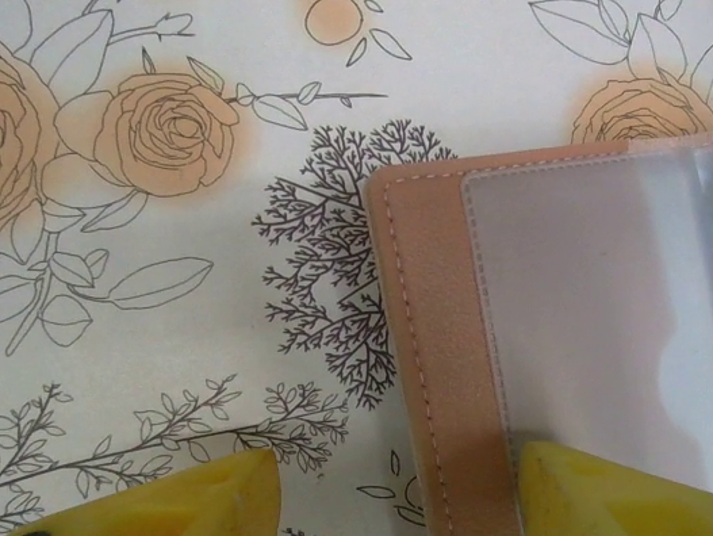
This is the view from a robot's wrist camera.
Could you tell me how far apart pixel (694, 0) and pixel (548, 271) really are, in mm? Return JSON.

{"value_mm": 83}

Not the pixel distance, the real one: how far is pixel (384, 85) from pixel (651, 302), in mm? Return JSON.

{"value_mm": 73}

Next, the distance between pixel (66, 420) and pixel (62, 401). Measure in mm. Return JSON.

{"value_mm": 4}

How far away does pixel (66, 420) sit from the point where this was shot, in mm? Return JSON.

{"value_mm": 103}

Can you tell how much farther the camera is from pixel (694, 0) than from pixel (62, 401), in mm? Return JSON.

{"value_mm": 20}

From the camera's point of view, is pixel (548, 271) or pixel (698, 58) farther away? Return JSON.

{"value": "pixel (698, 58)"}

